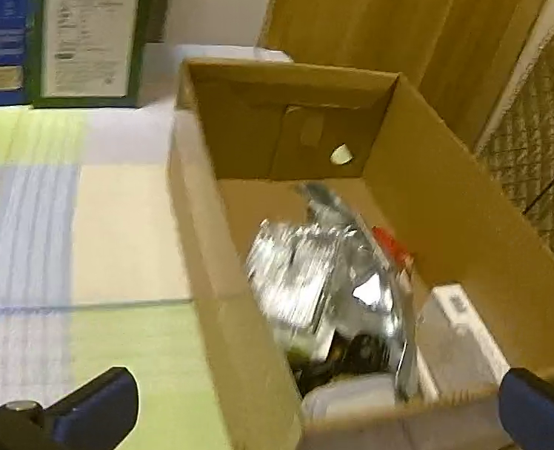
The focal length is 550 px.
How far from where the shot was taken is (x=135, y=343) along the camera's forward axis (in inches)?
15.12

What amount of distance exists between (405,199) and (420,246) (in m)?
0.051

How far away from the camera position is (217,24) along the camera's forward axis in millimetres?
1023

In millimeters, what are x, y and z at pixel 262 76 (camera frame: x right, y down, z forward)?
(-14, -130, 472)

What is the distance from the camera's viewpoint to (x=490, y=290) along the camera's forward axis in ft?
1.326

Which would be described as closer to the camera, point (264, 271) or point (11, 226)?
point (264, 271)

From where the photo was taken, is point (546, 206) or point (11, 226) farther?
point (546, 206)

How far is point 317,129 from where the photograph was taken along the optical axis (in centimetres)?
52.9

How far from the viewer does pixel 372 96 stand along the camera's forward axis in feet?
1.692

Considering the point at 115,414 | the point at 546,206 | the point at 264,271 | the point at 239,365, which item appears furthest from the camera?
the point at 546,206

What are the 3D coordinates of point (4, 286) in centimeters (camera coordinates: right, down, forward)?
(-21.3, 4.6, 39.1)

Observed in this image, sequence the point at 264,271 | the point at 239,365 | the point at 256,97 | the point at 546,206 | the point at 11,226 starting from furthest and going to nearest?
1. the point at 546,206
2. the point at 256,97
3. the point at 11,226
4. the point at 264,271
5. the point at 239,365

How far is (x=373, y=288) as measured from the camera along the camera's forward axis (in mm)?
375

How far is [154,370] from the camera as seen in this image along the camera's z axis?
372 mm

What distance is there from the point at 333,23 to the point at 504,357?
59.1 cm

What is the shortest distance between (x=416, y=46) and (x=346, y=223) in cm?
60.2

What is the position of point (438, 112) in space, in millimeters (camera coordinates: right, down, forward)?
(302, -213, 995)

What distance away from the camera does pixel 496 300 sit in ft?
1.305

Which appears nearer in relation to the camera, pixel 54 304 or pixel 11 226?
pixel 54 304

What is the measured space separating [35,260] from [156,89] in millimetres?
303

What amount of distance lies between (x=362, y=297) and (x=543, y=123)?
2.068 ft

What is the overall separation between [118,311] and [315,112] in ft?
0.840

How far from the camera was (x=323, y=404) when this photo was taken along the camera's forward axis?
32.3 cm
